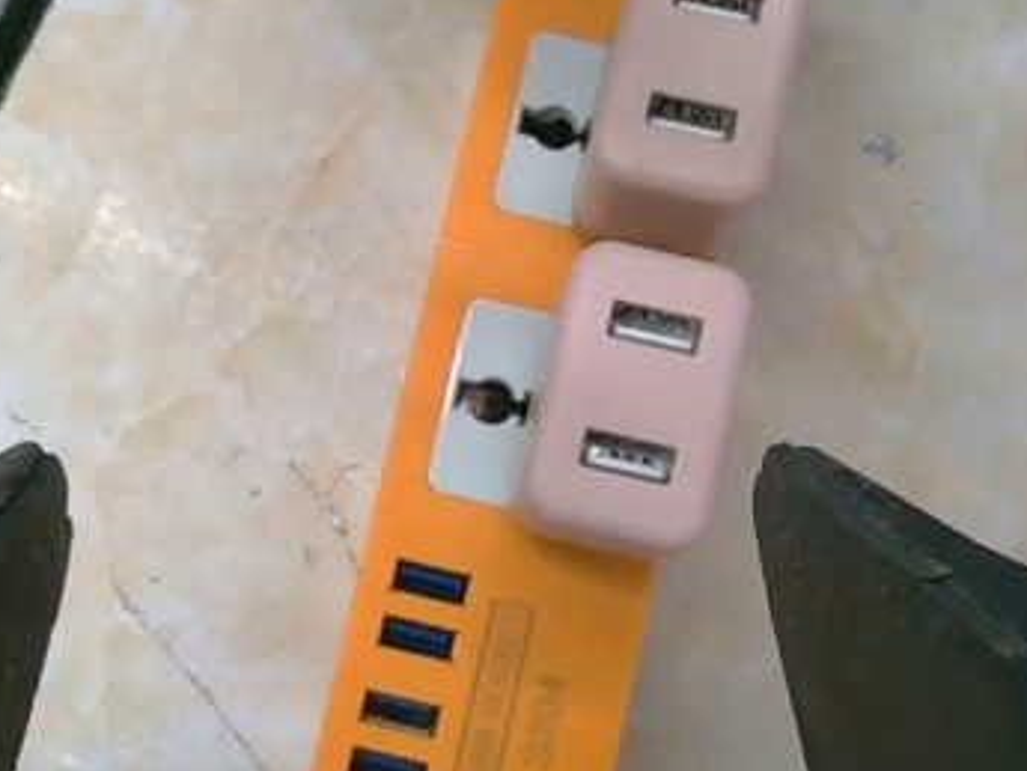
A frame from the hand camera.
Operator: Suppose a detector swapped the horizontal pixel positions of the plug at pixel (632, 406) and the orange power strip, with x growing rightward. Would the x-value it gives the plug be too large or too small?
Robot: too small
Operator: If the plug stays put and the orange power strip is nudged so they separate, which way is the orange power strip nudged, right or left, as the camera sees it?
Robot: left
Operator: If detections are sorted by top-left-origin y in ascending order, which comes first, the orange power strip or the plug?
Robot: the plug
